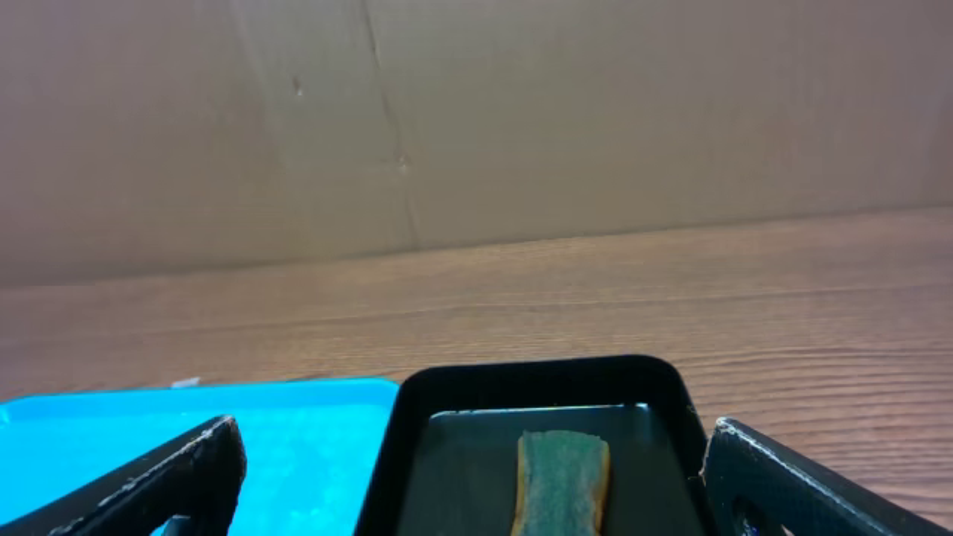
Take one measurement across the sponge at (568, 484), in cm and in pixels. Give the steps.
Real size ≈ 4.8 cm
Endpoints: (519, 481), (606, 487)
Apparent size = √((606 − 519)² + (487 − 481)²) = 87 px
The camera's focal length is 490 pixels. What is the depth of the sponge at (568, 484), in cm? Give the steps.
Distance = focal length × real size ÷ apparent size = 490 × 4.8 ÷ 87 = 27.0 cm
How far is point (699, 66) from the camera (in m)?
0.53
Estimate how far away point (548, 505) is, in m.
0.26
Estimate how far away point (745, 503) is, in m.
0.08
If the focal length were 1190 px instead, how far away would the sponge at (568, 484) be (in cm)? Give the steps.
Distance = focal length × real size ÷ apparent size = 1190 × 4.8 ÷ 87 = 65.7 cm
